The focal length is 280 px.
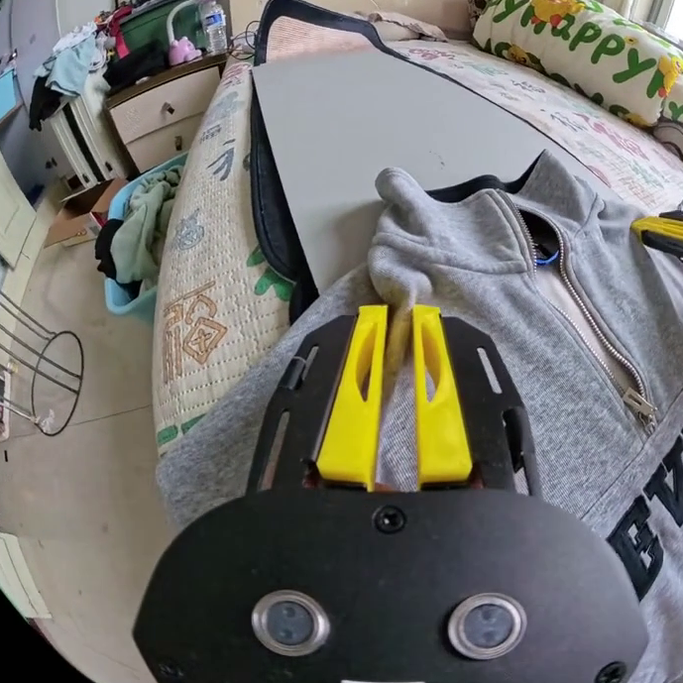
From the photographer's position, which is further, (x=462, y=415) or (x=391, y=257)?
(x=391, y=257)

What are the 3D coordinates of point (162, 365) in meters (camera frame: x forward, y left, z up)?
(0.229, 0.162, -0.026)

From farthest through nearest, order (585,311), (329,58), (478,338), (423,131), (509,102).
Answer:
(329,58), (509,102), (423,131), (585,311), (478,338)

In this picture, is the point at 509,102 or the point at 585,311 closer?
the point at 585,311

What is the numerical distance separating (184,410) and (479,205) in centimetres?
30.4

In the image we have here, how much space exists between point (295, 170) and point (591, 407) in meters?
0.359

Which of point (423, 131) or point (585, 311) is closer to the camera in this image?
point (585, 311)

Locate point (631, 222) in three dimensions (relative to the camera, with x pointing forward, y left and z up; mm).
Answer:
(185, -335, 129)

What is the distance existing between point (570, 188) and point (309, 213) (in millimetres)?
268

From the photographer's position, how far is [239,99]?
462 millimetres

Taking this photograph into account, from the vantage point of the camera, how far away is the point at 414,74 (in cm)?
46.9

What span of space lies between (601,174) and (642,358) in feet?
1.278

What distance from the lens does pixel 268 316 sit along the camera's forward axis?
0.722ft

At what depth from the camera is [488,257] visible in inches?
7.30

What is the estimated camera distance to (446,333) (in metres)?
0.100

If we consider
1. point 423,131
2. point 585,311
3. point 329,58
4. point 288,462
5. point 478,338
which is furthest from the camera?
point 329,58

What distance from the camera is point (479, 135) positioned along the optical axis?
306mm

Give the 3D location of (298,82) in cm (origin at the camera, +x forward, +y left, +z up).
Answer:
(45.8, 13.1, 56.8)

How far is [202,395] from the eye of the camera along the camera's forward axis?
0.660ft

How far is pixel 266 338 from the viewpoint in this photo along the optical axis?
212 mm

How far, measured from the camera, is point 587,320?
16.7cm

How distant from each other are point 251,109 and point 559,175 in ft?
1.792

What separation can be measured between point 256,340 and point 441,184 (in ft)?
0.788
